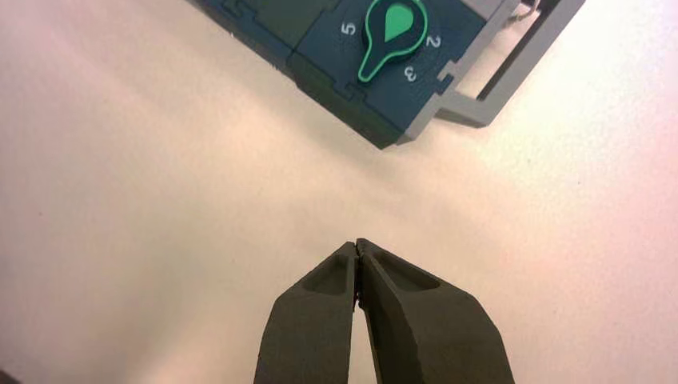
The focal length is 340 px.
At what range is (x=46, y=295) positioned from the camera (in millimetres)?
354

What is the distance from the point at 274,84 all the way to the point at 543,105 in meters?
0.265

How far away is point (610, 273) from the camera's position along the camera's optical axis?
34.1 centimetres

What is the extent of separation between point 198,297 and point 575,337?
15.34 inches

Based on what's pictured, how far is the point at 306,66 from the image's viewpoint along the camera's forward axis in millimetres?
247

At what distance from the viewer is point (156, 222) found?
346mm

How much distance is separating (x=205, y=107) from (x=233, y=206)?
103 mm

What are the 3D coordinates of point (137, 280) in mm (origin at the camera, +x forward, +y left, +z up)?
(351, 207, -91)

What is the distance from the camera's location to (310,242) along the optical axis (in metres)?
0.345

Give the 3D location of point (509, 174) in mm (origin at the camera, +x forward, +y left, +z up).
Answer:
(337, -172, 19)

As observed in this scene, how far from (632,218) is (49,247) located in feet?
1.953

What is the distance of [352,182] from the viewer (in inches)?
13.40

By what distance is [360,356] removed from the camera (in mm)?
349

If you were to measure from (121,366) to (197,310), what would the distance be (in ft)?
0.344

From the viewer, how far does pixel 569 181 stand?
0.336 m

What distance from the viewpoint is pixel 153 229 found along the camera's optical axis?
347 millimetres

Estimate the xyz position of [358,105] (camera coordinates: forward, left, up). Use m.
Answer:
(0.247, -0.016, 0.064)

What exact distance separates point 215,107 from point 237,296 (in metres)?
0.193
